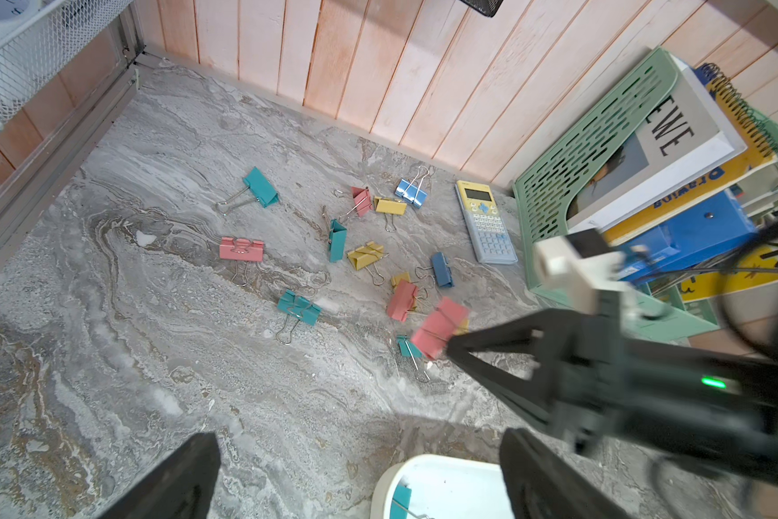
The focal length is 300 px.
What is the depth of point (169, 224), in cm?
37.1
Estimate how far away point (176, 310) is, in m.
0.333
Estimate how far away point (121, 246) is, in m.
0.343
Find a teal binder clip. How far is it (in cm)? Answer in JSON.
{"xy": [255, 181], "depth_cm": 42.5}
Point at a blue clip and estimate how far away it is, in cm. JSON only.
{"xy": [439, 263], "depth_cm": 46.6}
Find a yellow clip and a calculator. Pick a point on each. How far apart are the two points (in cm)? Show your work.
Yellow clip: at (368, 254), depth ~ 42.8 cm
Calculator: at (490, 237), depth ~ 52.6 cm
Gap in the image plane ~ 21.9 cm
Depth gap = 52.6 - 42.8 = 9.8 cm
Total distance = sqrt(gap in the image plane**2 + depth gap**2) = sqrt(21.9**2 + 9.8**2) = 24.0 cm
